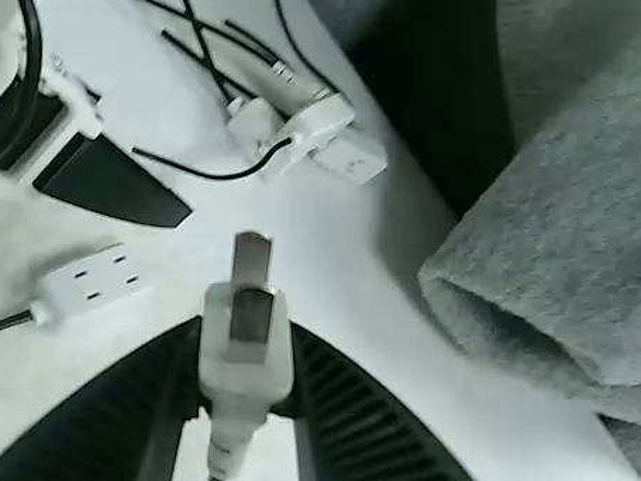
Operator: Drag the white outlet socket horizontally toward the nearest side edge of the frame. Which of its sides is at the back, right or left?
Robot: Right.
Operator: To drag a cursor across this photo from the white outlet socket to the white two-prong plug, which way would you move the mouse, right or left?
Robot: Right.
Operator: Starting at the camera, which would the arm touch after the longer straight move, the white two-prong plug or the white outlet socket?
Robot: The white outlet socket.
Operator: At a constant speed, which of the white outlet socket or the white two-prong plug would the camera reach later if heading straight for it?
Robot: The white outlet socket.
